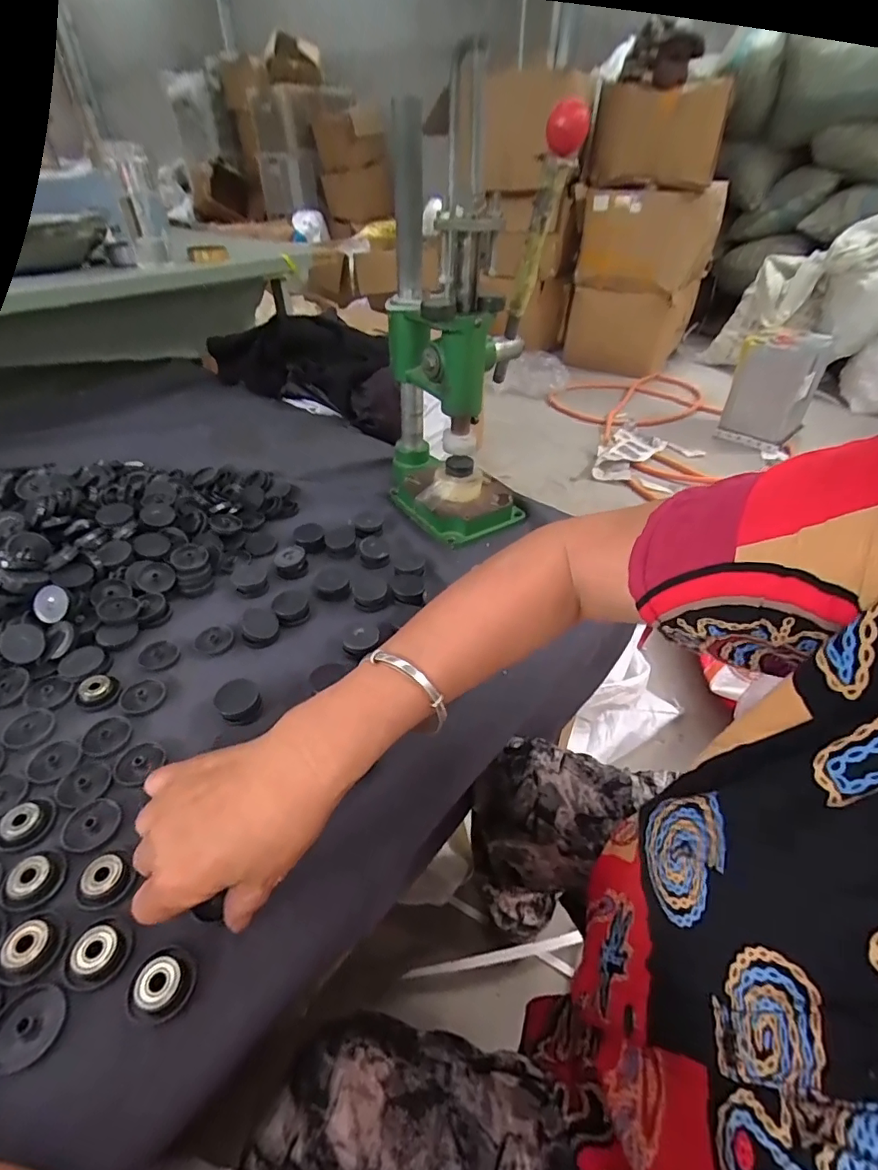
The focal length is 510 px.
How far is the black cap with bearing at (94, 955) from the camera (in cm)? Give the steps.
Endpoints: (68, 982), (122, 928)
Actual size ≈ 4.2 cm
Size in pixels = √((122 - 68)² + (982 - 928)²) = 76 px
Depth = focal length × actual size / size in pixels = 510 × 4.2 / 76 = 28.2 cm
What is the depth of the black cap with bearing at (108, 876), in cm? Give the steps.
Endpoints: (78, 879), (134, 879)
Actual size ≈ 3.4 cm
Size in pixels = 134 - 78 = 56 px
Depth = focal length × actual size / size in pixels = 510 × 3.4 / 56 = 31.0 cm
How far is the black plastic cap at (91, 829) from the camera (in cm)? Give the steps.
Endpoints: (61, 843), (122, 811)
Actual size ≈ 4.6 cm
Size in pixels = √((122 - 61)² + (843 - 811)²) = 69 px
Depth = focal length × actual size / size in pixels = 510 × 4.6 / 69 = 34.0 cm
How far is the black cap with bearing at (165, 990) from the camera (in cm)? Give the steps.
Endpoints: (162, 951), (162, 1021)
Actual size ≈ 3.7 cm
Size in pixels = 1021 - 951 = 70 px
Depth = focal length × actual size / size in pixels = 510 × 3.7 / 70 = 27.0 cm
